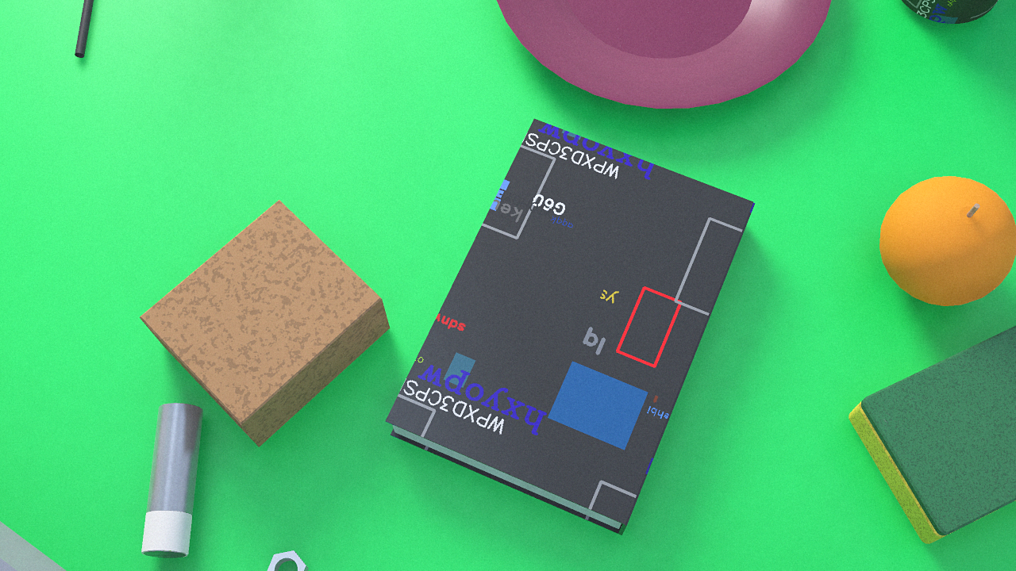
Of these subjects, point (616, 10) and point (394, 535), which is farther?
point (616, 10)

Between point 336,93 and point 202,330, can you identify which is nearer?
point 202,330

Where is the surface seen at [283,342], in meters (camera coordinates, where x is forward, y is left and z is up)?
(0.547, 0.105, -0.027)

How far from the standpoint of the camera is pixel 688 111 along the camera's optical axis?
2.105ft

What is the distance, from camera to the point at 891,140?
0.635 m

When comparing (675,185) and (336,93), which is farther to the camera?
(336,93)

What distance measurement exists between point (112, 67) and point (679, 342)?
350 mm

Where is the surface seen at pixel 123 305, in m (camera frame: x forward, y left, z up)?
(0.599, 0.197, -0.010)

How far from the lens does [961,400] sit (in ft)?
1.805

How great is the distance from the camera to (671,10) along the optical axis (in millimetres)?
662

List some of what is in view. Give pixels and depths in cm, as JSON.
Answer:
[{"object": "box", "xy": [268, 321], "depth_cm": 55.1}, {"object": "book", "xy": [572, 324], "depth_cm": 56.7}]

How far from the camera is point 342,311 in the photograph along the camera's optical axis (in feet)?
1.813

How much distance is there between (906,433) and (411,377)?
233 millimetres

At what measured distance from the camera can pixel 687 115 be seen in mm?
641

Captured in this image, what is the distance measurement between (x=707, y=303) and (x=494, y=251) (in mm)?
108

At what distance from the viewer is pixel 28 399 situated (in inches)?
22.85

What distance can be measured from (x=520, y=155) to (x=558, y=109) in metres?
0.054

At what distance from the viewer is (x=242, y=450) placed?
0.570 meters
